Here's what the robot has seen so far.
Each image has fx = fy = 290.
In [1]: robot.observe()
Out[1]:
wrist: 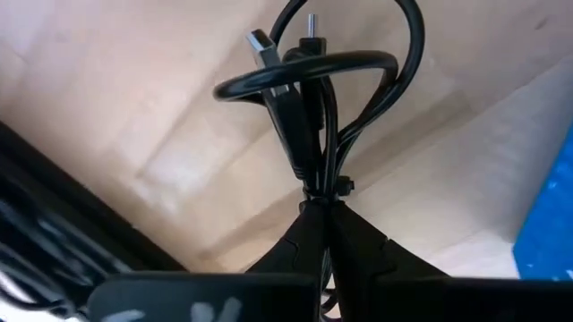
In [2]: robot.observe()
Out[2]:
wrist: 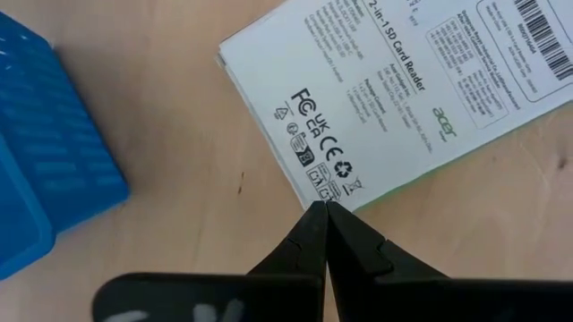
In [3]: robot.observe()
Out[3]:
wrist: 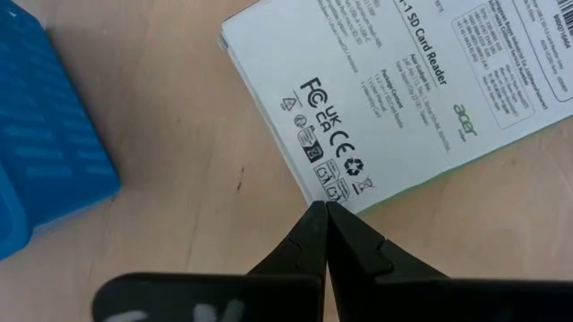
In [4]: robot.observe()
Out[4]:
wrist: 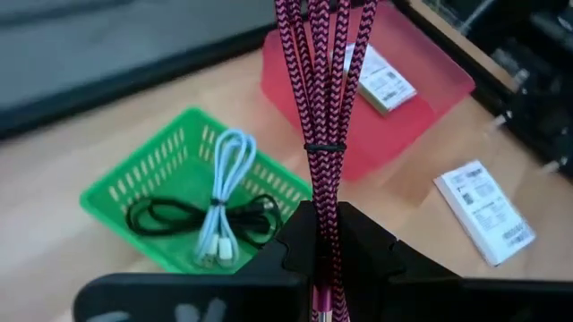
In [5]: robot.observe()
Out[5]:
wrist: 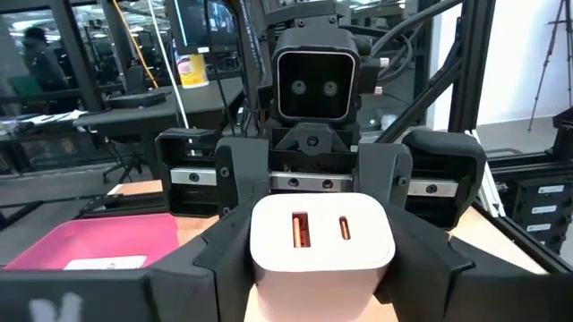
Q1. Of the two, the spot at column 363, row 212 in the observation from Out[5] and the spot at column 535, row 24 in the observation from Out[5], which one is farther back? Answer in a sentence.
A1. The spot at column 535, row 24 in the observation from Out[5] is more distant.

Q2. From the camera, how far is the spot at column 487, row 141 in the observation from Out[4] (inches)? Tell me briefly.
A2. I'd estimate 18.1 inches.

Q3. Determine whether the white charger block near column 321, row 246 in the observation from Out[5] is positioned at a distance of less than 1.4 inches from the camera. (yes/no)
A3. No

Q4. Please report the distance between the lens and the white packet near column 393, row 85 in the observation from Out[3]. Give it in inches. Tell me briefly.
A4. 3.8 inches.

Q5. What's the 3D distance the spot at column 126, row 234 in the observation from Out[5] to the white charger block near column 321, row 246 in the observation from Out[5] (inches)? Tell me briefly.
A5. Around 18.2 inches, point to point.

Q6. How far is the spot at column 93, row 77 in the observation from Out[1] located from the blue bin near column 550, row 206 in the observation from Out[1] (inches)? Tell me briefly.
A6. Roughly 7.1 inches in a straight line.

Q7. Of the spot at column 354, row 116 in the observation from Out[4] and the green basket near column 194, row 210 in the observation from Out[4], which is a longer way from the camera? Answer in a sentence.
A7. That's the spot at column 354, row 116 in the observation from Out[4].

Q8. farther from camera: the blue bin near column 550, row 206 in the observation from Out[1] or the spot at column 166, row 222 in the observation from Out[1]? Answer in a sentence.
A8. The spot at column 166, row 222 in the observation from Out[1] is the more distant one.

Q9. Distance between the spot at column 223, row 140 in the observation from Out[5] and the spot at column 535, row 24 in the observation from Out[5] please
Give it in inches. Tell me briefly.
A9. I'd say 146.9 inches.

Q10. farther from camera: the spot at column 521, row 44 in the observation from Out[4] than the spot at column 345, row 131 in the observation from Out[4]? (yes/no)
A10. Yes

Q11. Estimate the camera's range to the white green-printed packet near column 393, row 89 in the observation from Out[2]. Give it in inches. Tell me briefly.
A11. Around 4.1 inches.

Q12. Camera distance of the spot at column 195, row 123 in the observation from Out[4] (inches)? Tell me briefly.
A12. I'd estimate 9.8 inches.

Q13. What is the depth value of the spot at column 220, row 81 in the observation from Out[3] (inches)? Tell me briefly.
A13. I'd estimate 4.8 inches.

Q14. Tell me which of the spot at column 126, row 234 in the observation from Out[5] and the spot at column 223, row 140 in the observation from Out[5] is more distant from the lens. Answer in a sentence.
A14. That would be the spot at column 126, row 234 in the observation from Out[5].

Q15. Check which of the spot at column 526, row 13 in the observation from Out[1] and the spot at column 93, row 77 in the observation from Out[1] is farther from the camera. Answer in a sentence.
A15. I think the spot at column 93, row 77 in the observation from Out[1].

